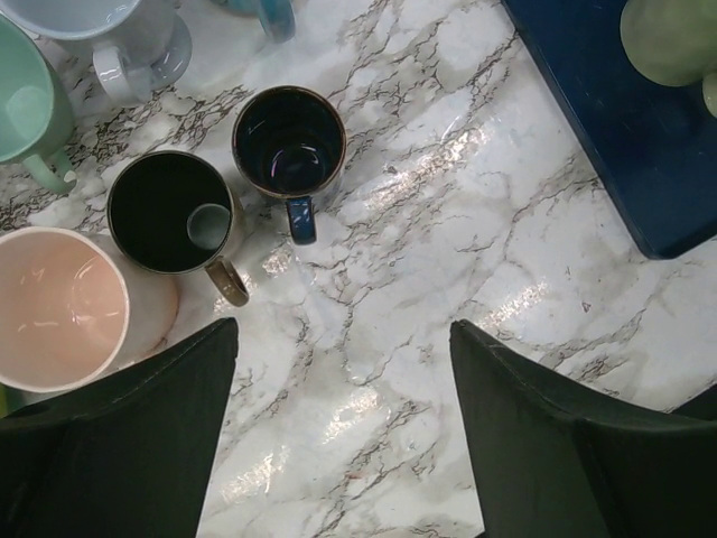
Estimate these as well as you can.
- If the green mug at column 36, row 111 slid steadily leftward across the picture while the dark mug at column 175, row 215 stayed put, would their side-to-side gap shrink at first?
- no
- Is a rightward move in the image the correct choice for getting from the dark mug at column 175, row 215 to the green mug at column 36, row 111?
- no
